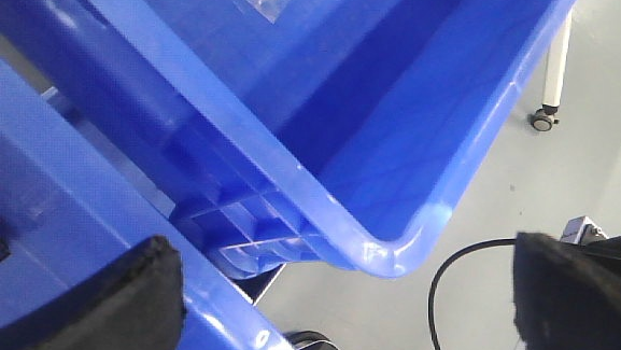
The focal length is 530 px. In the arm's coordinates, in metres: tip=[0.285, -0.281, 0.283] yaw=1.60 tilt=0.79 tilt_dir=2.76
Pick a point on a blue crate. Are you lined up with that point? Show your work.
Blue crate: at (309, 77)
Where the gripper would land, going straight down: (250, 318)
Error right in the image ~ 0.074 m
Error up in the image ~ 0.191 m
Image right, in the arm's axes = (cos(yaw), sin(yaw)) = (cos(1.60), sin(1.60)) = (-0.029, 1.000)
Image up, in the arm's axes = (-sin(yaw), cos(yaw)) = (-1.000, -0.029)
Move = error right * image right + error up * image up = 0.074 * (-0.029, 1.000) + 0.191 * (-1.000, -0.029) = (-0.193, 0.068) m
New position = tip + move = (0.285, -0.281) + (-0.193, 0.068) = (0.092, -0.213) m
Length of the move = sqrt((-0.193)**2 + 0.068**2) = 0.205 m
Lined up (within 0.02 m)? 0.205 >= 0.02, so no
